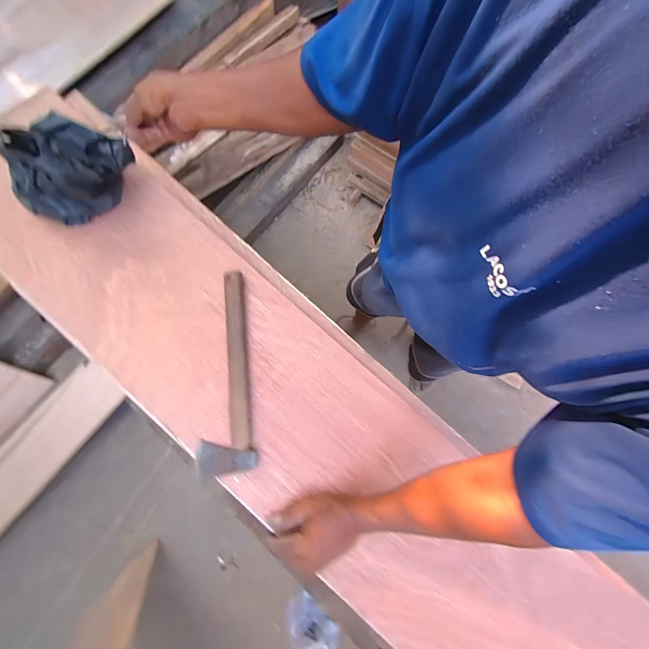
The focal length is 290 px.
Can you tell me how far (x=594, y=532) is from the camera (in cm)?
24.4

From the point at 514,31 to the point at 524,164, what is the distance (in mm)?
70

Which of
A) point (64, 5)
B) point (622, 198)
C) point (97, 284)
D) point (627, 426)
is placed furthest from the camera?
point (64, 5)

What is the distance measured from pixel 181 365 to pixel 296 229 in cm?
108.2

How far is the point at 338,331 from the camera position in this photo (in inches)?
22.33

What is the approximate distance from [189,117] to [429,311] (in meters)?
0.424

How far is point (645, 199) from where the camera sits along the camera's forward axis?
13.6cm

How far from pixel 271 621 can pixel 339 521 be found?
1074mm

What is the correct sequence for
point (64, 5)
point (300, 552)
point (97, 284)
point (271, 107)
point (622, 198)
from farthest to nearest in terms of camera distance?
point (64, 5) > point (97, 284) > point (300, 552) > point (271, 107) > point (622, 198)

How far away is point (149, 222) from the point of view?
0.536 meters

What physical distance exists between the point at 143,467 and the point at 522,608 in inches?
50.43

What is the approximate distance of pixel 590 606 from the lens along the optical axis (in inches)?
19.45

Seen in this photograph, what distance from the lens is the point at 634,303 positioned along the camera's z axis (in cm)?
16.4

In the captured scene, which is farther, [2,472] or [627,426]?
[2,472]

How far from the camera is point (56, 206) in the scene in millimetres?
477

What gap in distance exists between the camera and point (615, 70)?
5.19 inches

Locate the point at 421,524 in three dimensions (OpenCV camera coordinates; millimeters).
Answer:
(124, 259, 373)

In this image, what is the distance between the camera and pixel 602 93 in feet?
0.452

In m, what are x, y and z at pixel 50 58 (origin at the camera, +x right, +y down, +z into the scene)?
(-0.866, -0.840, 0.881)

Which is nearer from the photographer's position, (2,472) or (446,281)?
(446,281)

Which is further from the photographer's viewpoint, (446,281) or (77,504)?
(77,504)

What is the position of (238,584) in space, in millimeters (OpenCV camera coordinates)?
(-336, 1006, 1104)

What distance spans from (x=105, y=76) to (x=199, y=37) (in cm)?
36.5
